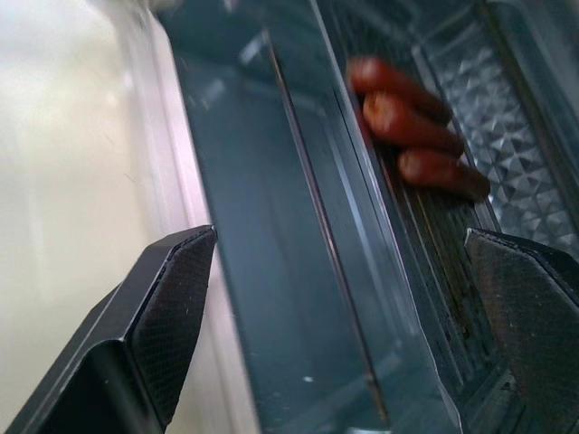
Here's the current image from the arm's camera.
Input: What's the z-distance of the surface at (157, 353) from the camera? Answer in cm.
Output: 6.5 centimeters
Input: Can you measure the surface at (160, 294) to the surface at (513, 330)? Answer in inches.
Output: 3.0 inches
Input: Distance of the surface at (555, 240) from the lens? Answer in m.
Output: 0.262 meters
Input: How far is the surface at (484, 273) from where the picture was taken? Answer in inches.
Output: 3.6 inches
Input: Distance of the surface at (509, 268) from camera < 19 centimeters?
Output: yes
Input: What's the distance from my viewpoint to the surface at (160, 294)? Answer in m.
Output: 0.067 meters
